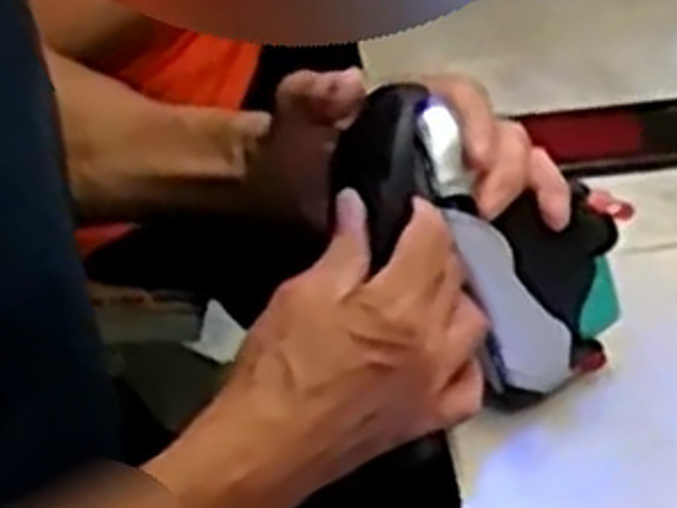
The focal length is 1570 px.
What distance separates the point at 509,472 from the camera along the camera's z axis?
0.750 m

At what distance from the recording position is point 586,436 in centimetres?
77.4

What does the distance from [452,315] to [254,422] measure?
0.384 ft

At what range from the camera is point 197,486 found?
614 mm

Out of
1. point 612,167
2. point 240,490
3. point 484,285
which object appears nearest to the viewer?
point 240,490

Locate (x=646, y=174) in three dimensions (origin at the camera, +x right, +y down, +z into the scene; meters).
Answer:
(0.192, -0.050, 0.969)

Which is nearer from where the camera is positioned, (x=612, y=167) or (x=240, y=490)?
(x=240, y=490)

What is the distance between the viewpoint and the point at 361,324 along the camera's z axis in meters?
0.646

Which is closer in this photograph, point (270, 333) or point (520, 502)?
point (270, 333)

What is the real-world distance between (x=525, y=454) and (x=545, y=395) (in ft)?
0.123

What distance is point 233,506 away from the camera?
62.3cm

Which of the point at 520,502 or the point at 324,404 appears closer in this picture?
the point at 324,404

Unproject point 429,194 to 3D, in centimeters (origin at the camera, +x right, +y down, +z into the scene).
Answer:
(4.0, -2.6, 69.2)

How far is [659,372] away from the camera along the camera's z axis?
0.805 metres

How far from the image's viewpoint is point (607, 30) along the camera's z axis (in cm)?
117.9

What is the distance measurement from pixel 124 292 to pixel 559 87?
1.403 feet

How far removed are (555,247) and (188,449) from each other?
206 mm

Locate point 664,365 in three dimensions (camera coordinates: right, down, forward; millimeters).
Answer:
(171, 58, 809)

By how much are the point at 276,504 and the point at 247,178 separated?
23.0 centimetres

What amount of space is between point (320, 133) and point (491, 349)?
13.0 cm

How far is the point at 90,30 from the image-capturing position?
1.200 m

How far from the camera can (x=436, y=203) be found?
2.262 ft

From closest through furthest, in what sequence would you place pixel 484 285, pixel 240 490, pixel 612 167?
pixel 240 490, pixel 484 285, pixel 612 167
